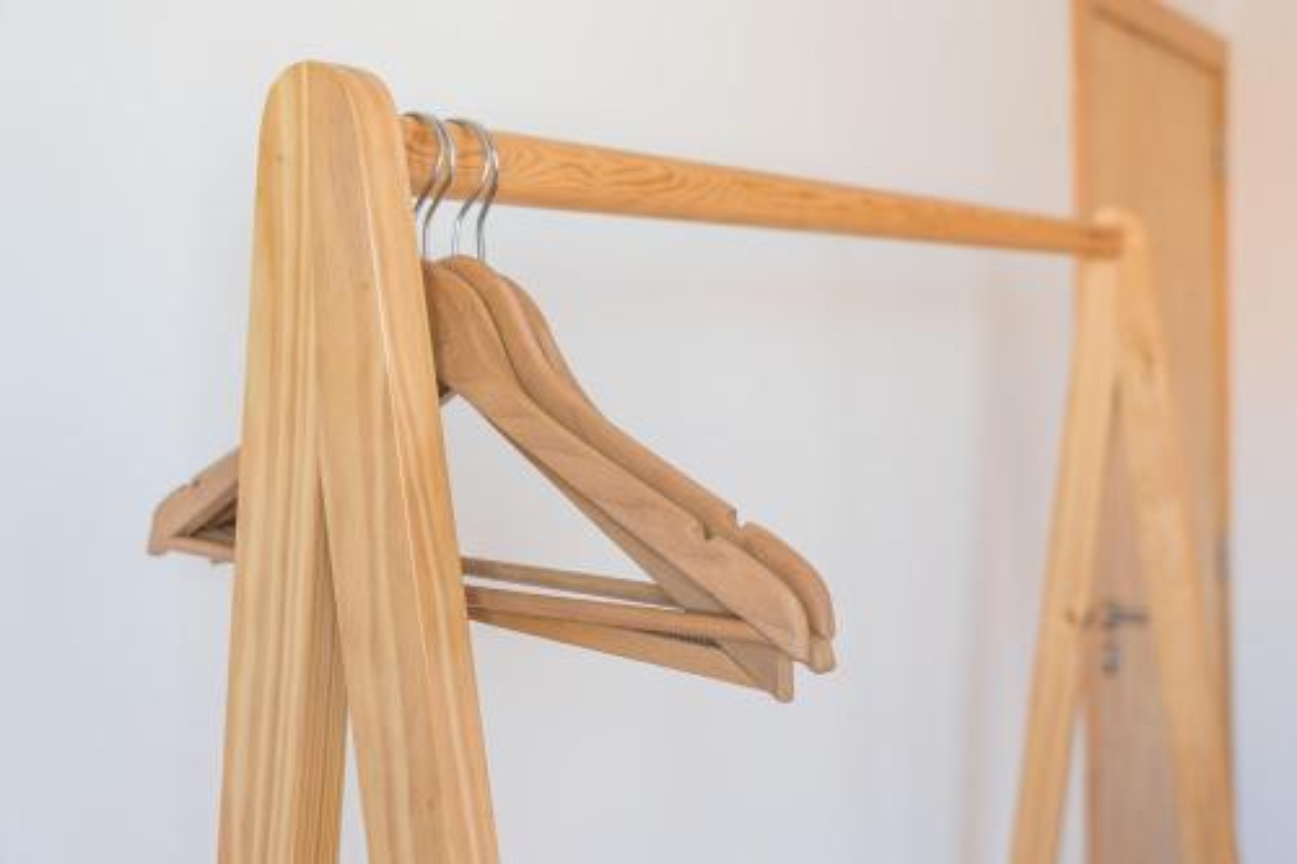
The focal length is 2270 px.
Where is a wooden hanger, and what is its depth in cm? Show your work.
Location: (592, 621)
Opposite edges: (214, 465), (831, 616)
Size in the image = √((831 - 214)² + (616 - 465)²) = 635 px
Actual size ≈ 30.5 cm
Distance = focal length · actual size / size in the image = 2270 · 30.5 / 635 = 109.0 cm
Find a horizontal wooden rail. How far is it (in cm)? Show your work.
Location: (735, 195)
Opposite edges: (408, 154), (1119, 242)
Size in the image = √((1119 - 408)² + (242 - 154)²) = 716 px
Actual size ≈ 43.3 cm
Distance = focal length · actual size / size in the image = 2270 · 43.3 / 716 = 137.3 cm
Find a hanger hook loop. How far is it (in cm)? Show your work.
Location: (434, 177)
Opposite edges: (426, 255), (439, 118)
Size in the image = √((439 - 426)² + (255 - 118)²) = 138 px
Actual size ≈ 7.1 cm
Distance = focal length · actual size / size in the image = 2270 · 7.1 / 138 = 116.8 cm
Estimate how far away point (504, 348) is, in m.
1.13
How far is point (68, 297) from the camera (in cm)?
136.2
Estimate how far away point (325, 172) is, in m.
1.09
